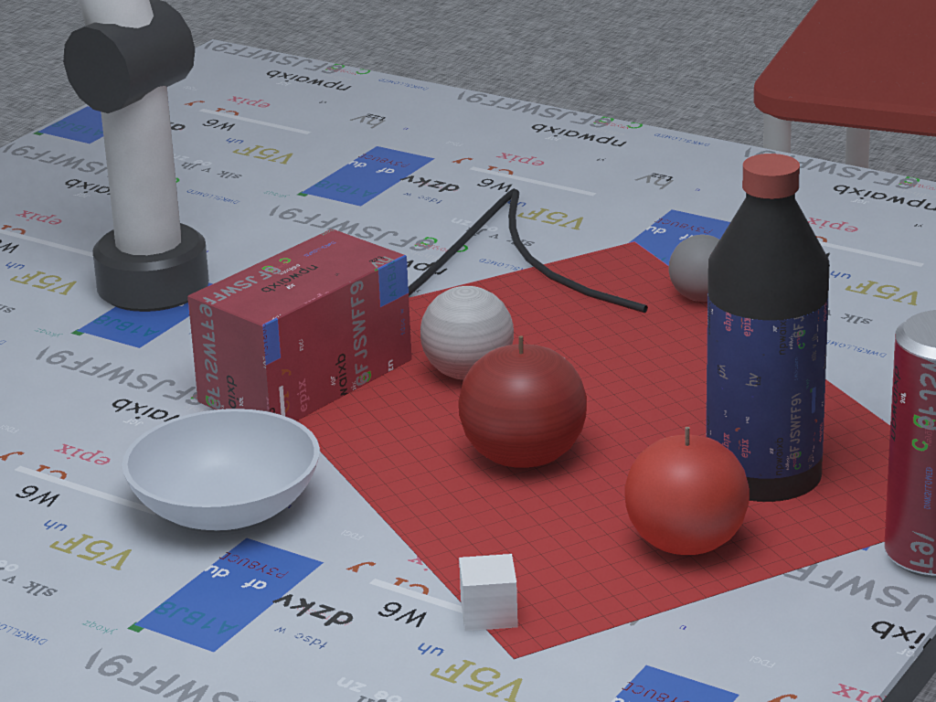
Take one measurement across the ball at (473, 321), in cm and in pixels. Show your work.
Physical span ≈ 5.5 cm
Edges: (426, 355), (501, 301)
Span in the image = √((501 - 426)² + (355 - 301)²) = 92 px
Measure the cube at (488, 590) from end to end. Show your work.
Physical span ≈ 3.7 cm
Edges: (486, 555), (491, 628)
Span in the image = √((491 - 486)² + (628 - 555)²) = 73 px
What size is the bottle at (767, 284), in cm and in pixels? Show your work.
Physical span ≈ 19.4 cm
Edges: (761, 501), (772, 154)
Span in the image = √((772 - 761)² + (501 - 154)²) = 347 px
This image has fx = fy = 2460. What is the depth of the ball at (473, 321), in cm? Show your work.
Distance from the camera = focal length × physical span / span in the image = 2460 × 5.5 / 92 = 147.1 cm
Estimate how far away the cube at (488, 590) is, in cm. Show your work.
Distance from the camera = focal length × physical span / span in the image = 2460 × 3.7 / 73 = 124.7 cm
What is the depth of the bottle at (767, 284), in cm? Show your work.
Distance from the camera = focal length × physical span / span in the image = 2460 × 19.4 / 347 = 137.5 cm
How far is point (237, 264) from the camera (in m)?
1.655
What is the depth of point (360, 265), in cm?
147.7
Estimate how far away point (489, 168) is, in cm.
178.6
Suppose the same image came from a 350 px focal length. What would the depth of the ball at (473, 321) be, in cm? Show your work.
Distance from the camera = focal length × physical span / span in the image = 350 × 5.5 / 92 = 20.9 cm
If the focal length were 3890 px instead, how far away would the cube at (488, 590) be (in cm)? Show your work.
Distance from the camera = focal length × physical span / span in the image = 3890 × 3.7 / 73 = 197.2 cm
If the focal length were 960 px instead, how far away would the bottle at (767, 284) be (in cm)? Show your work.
Distance from the camera = focal length × physical span / span in the image = 960 × 19.4 / 347 = 53.7 cm
